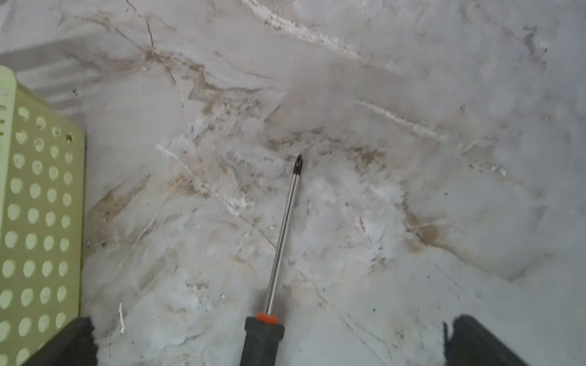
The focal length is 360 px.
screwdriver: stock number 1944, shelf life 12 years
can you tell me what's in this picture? a screwdriver with a dark handle lies on a marbled surface, with part of a yellow-green perforated basket at the left and dark gripper tips at the bottom corners.
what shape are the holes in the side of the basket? the holes are round.
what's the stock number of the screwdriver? the screwdriver's stock number is 1944.
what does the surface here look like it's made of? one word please marble
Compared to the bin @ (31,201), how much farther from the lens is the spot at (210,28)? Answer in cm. approx. 7.6 centimetres
